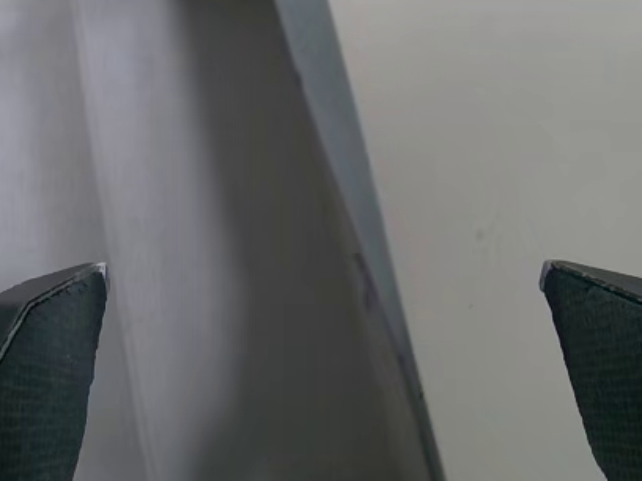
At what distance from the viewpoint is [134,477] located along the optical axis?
12.6 centimetres

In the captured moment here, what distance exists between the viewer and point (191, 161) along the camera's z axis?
0.144m

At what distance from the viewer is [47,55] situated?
14.7 centimetres

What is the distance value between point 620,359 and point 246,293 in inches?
3.02

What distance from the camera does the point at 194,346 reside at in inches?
5.27

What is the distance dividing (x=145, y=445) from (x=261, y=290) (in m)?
0.041

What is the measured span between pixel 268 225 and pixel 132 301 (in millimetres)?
34

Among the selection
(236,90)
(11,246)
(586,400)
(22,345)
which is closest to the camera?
(22,345)

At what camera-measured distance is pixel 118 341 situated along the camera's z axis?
5.23 inches

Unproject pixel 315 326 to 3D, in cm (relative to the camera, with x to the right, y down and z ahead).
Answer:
(-0.1, 1.8, 13.5)

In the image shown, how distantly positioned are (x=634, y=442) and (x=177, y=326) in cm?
8.9

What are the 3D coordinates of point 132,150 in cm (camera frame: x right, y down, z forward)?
(-4.4, -2.1, 14.4)

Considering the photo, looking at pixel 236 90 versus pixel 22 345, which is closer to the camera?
pixel 22 345

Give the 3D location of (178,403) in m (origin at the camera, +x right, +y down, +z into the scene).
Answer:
(-0.030, 0.035, 0.131)

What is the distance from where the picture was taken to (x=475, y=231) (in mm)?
144

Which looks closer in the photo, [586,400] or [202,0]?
[586,400]

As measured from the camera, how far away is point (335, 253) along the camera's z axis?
0.459 feet

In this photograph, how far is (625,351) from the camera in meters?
0.082

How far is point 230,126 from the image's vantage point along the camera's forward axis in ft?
0.478

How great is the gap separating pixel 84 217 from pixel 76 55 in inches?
1.66

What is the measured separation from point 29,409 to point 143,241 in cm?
7.3

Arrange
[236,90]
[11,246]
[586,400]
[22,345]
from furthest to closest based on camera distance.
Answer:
[236,90]
[11,246]
[586,400]
[22,345]
